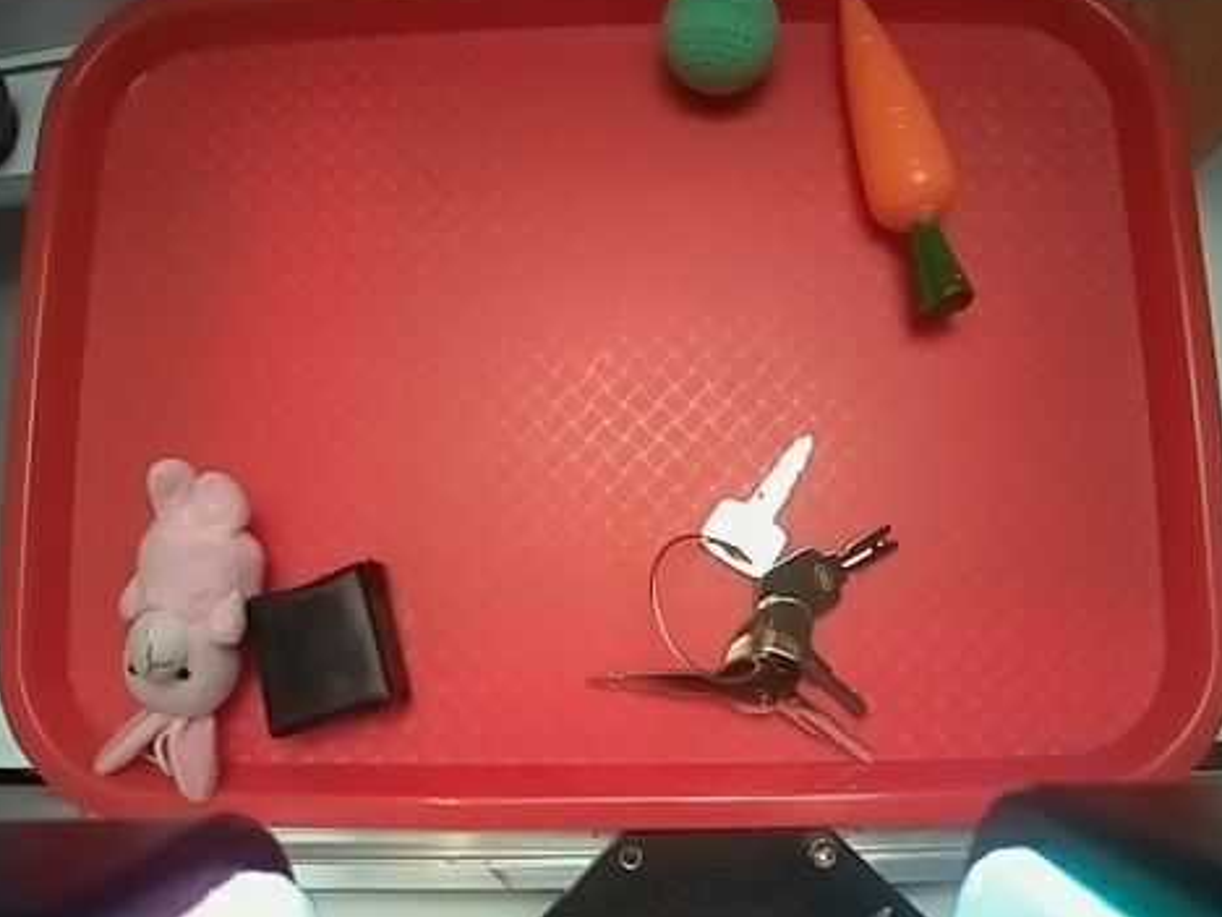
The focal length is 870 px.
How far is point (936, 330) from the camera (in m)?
0.302
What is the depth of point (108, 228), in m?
0.312
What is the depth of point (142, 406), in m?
0.304
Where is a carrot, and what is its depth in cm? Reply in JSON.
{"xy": [899, 142], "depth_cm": 28.9}
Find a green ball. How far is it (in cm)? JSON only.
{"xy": [721, 32], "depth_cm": 28.9}
